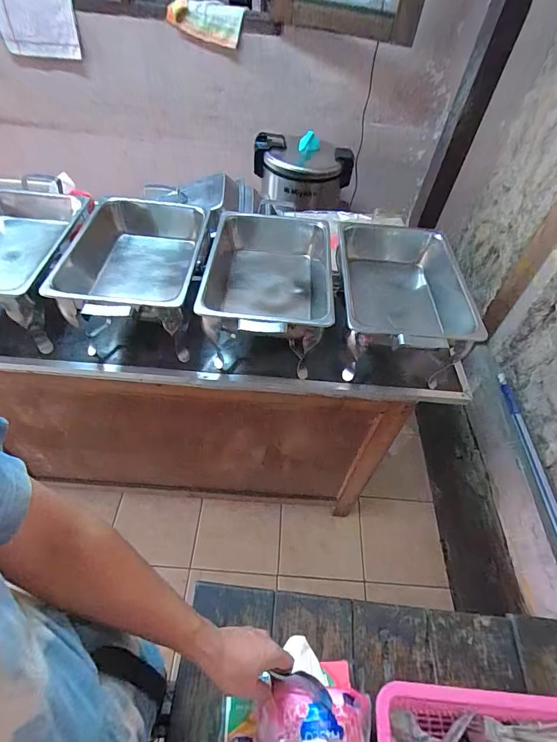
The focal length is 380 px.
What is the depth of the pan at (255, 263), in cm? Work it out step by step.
Edge pixels: (194, 304), (334, 304)
True size ≈ 30.9 cm
Size in pixels = 334 − 194 = 140 px
Depth = focal length × true size / size in pixels = 380 × 30.9 / 140 = 83.9 cm
